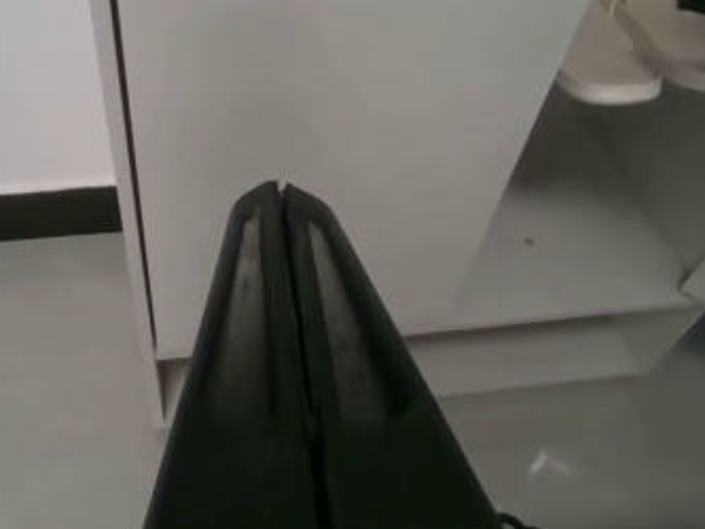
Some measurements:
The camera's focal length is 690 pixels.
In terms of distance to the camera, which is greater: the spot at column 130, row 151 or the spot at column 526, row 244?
spot at column 526, row 244
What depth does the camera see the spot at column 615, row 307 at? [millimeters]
689
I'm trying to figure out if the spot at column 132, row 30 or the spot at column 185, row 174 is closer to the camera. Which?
spot at column 132, row 30
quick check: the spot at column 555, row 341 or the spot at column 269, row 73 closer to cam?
spot at column 269, row 73
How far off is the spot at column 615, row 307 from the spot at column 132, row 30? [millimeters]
526
